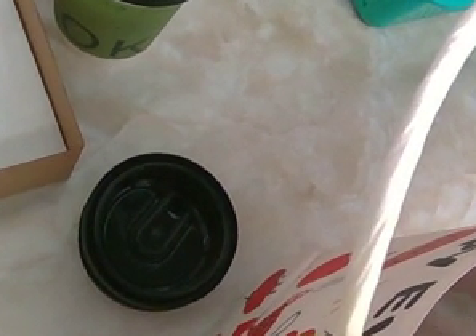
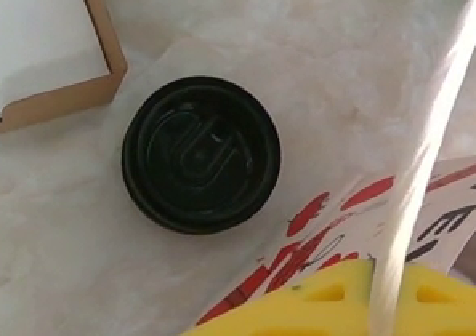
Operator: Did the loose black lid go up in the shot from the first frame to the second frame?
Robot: yes
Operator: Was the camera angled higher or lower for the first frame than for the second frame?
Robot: higher
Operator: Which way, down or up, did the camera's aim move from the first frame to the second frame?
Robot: down
